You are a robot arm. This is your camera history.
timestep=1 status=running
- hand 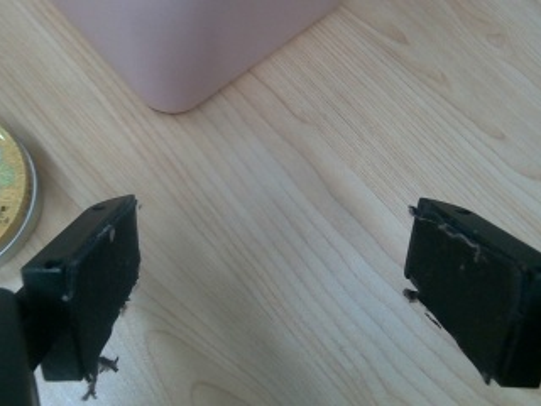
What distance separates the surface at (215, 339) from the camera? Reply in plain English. Roughly 16.1 centimeters.
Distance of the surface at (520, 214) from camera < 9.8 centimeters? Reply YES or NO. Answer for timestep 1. NO
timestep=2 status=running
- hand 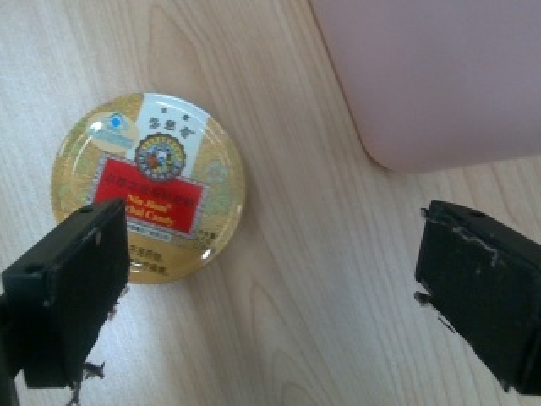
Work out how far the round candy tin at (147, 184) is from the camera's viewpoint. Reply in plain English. Close to 13.0 centimeters.
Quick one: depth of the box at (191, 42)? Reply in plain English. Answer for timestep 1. It's roughly 13.1 centimeters from the lens.
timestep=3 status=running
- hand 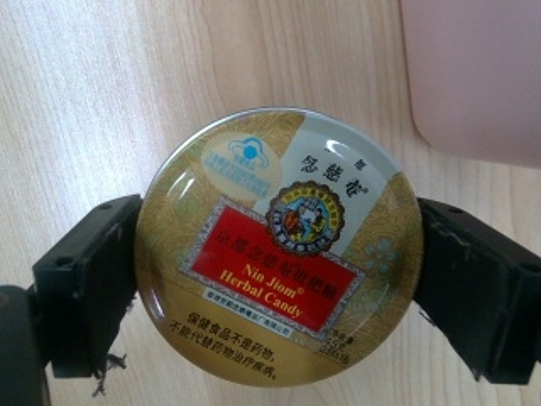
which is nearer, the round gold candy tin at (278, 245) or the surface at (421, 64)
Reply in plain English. Pretty sure it's the round gold candy tin at (278, 245).
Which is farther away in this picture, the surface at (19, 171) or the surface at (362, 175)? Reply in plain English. My answer is the surface at (19, 171).
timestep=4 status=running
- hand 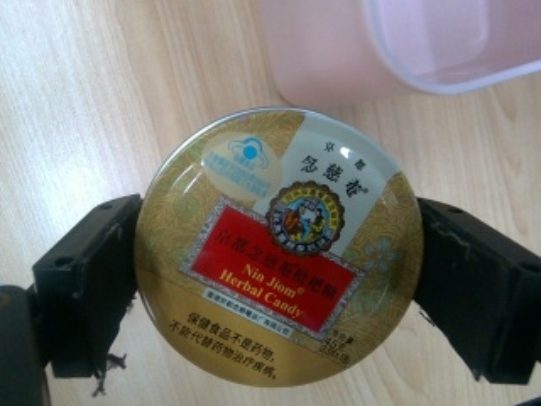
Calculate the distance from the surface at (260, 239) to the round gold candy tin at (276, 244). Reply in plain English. I'd say 0.4 centimeters.
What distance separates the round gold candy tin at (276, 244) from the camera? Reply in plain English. That's 8.3 centimeters.
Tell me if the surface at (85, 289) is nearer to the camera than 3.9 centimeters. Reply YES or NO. NO
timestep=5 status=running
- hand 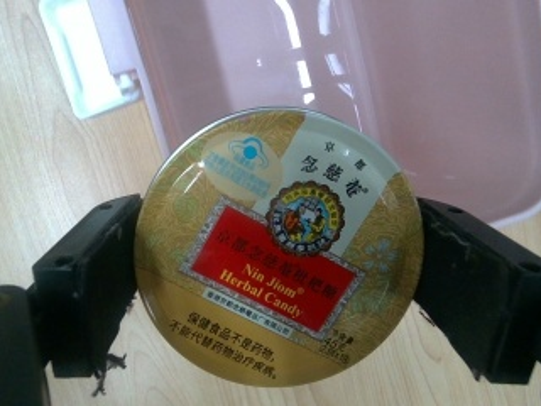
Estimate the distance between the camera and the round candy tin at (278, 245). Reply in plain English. Maybe 8.3 centimeters.
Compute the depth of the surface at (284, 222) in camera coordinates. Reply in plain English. The surface at (284, 222) sits about 8.2 centimeters away.
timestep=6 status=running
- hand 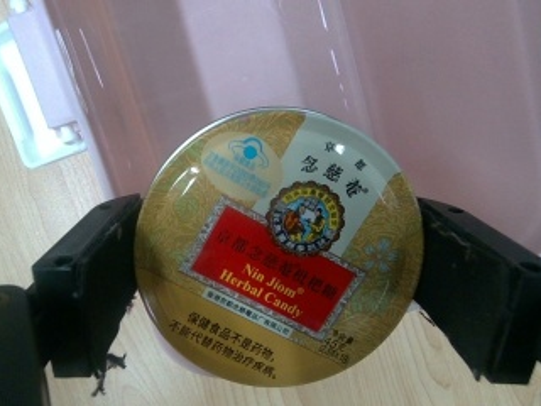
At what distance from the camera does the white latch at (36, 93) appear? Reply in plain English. Around 9.6 centimeters.
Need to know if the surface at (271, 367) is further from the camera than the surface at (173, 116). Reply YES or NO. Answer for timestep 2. YES
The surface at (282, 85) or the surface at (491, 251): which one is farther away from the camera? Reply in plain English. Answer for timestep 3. The surface at (282, 85), by depth.
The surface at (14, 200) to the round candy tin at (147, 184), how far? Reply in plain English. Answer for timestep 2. Roughly 6.1 centimeters.
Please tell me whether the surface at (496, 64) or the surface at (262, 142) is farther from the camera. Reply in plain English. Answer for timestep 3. The surface at (496, 64) lies farther out.
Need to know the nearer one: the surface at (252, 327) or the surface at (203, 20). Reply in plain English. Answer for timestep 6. Should be the surface at (252, 327).
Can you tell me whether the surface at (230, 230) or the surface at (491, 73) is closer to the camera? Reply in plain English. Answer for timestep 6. The surface at (230, 230) is closest.
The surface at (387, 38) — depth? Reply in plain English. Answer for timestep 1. It's about 23.4 centimeters away.
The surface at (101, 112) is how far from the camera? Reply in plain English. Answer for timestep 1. I'd say 17.5 centimeters.
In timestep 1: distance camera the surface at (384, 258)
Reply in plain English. I'd estimate 19.3 centimeters.
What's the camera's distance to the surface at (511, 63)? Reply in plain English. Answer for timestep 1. I'd estimate 25.6 centimeters.
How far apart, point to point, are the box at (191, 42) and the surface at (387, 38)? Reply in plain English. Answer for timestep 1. That's roughly 15.1 centimeters.
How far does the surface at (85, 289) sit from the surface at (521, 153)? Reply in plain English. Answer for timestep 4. approx 29.6 centimeters
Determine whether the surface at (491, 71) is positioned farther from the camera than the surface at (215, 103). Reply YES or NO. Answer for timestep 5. NO
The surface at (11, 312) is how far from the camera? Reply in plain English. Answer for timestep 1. About 5.7 centimeters.
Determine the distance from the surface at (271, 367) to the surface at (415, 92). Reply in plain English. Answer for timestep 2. roughly 12.2 centimeters
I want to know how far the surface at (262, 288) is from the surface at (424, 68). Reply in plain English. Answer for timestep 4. Approximately 21.3 centimeters.
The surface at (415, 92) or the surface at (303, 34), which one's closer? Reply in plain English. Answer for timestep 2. The surface at (415, 92) sits closer.
